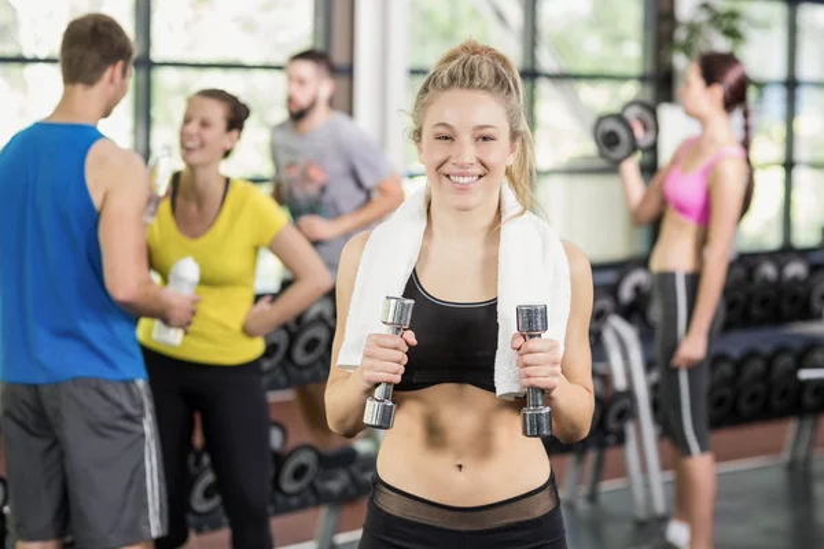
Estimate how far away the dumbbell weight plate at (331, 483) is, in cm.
388.9
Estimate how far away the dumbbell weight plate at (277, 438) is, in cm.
381.1
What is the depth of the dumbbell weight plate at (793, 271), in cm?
542.2
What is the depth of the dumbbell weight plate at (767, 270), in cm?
534.8
